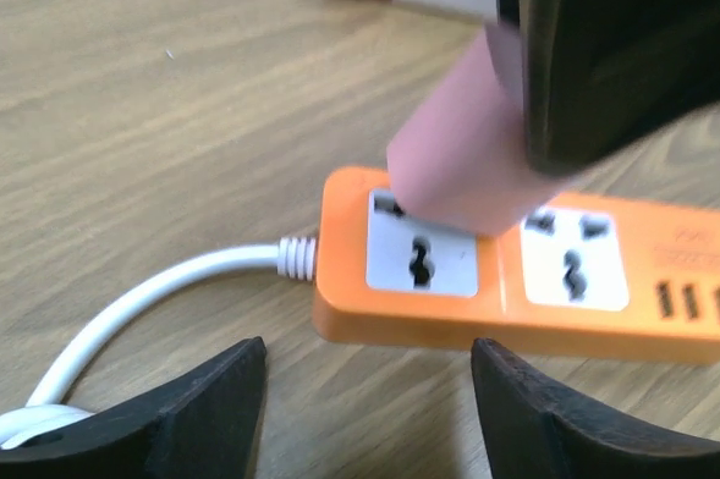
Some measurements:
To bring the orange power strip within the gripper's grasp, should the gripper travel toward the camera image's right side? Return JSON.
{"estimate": "yes"}
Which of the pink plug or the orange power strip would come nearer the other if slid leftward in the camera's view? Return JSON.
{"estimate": "the orange power strip"}
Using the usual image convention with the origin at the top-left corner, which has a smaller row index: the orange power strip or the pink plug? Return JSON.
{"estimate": "the pink plug"}
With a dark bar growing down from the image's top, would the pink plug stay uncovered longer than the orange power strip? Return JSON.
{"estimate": "no"}
